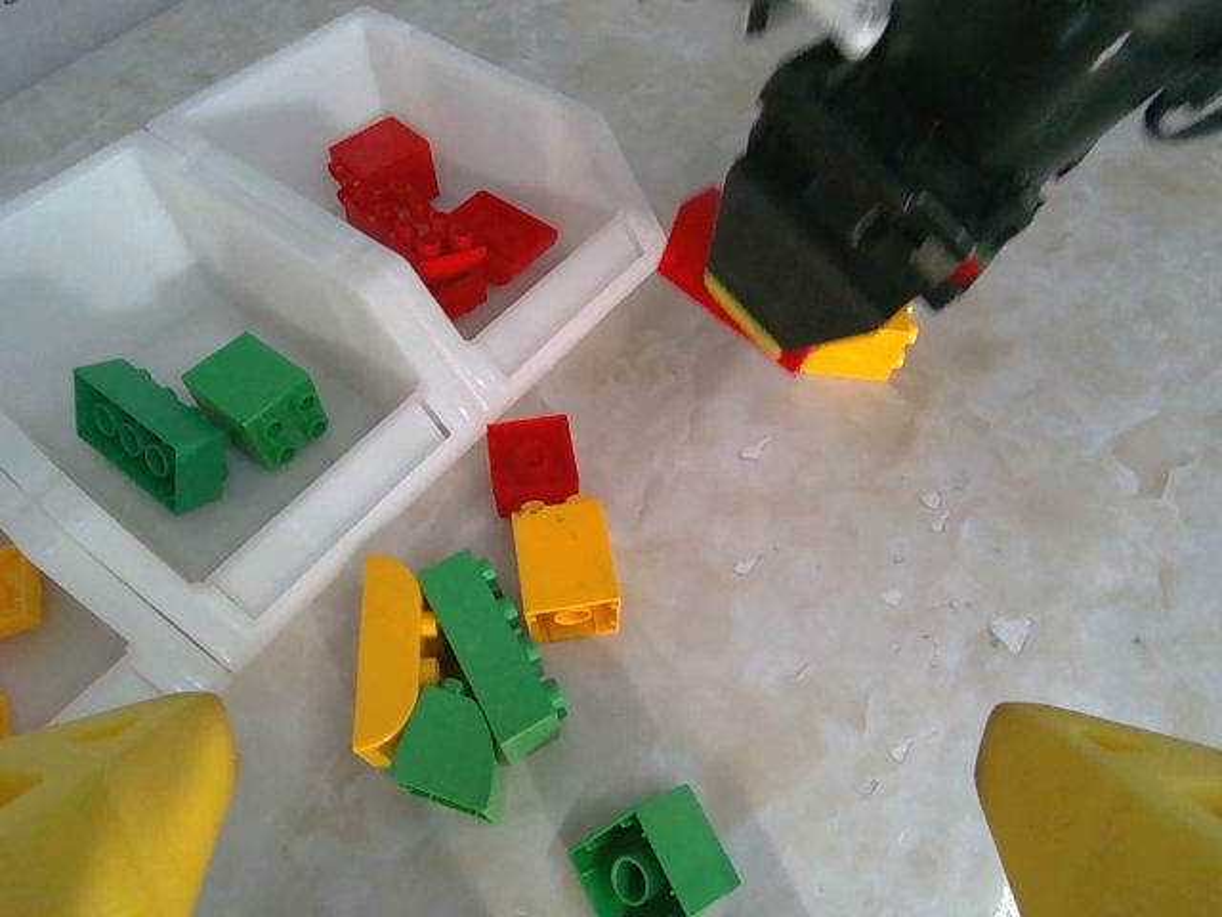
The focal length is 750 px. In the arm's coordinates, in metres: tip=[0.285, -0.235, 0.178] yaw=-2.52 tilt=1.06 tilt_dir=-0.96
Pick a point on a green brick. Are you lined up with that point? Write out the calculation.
Green brick: at (653, 881)
Spot straight below the gripper: (598, 875)
Error right in the picture ≈ 0.015 m
Error up in the picture ≈ -0.003 m
Picture right, in the arm's axes = (cos(yaw), sin(yaw)) = (cos(-2.52), sin(-2.52)) = (-0.813, -0.582)
Picture up, in the arm's axes = (-sin(yaw), cos(yaw)) = (0.582, -0.813)
Move = error right × picture right + error up × picture up = 0.015 × (-0.813, -0.582) + (-0.003) × (0.582, -0.813) = (-0.014, -0.006) m
New position = tip + move = (0.285, -0.235) + (-0.014, -0.006) = (0.271, -0.241) m
Length of the move = √((-0.014)² + (-0.006)²) = 0.015 m
Lined up (within 0.02 m)? 0.015 < 0.02, so yes
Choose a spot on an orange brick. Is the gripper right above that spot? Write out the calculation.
Orange brick: at (568, 566)
Spot straight below the gripper: (598, 875)
Error right in the picture ≈ -0.011 m
Error up in the picture ≈ 0.089 m
Picture right, in the arm's axes = (cos(yaw), sin(yaw)) = (cos(-2.52), sin(-2.52)) = (-0.813, -0.582)
Picture up, in the arm's axes = (-sin(yaw), cos(yaw)) = (0.582, -0.813)
Move = error right × picture right + error up × picture up = -0.011 × (-0.813, -0.582) + 0.089 × (0.582, -0.813) = (0.061, -0.066) m
New position = tip + move = (0.285, -0.235) + (0.061, -0.066) = (0.346, -0.301) m
Length of the move = √(0.061² + (-0.066)²) = 0.090 m
Lined up (within 0.02 m)? 0.090 ≥ 0.02, so no
